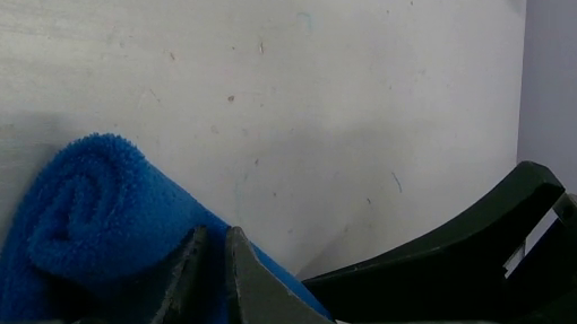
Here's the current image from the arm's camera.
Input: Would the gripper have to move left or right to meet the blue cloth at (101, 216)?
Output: left
